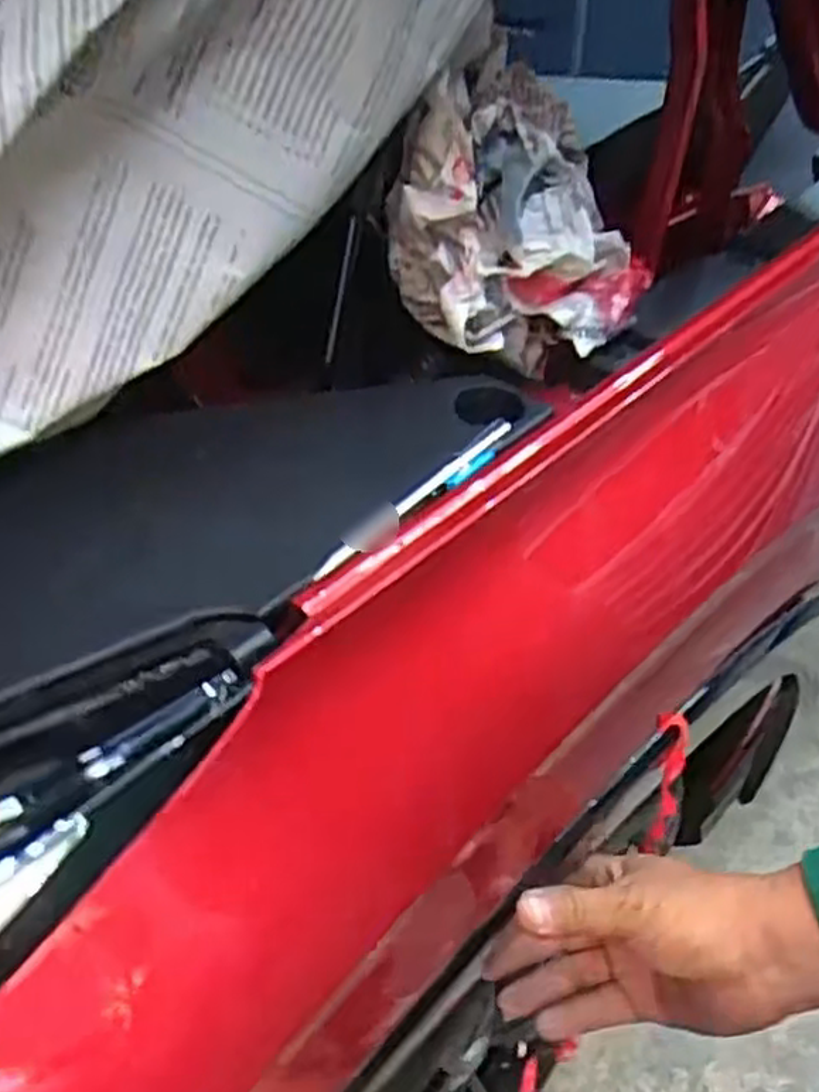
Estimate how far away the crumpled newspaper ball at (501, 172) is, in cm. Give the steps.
Opposite edges: (470, 28), (619, 333)
Real size ≈ 16.5 cm
Size in the image = √((619 - 470)² + (333 - 28)²) = 339 px
Focal length ≈ 950 px
Depth = focal length · real size / size in the image = 950 · 16.5 / 339 = 46.2 cm
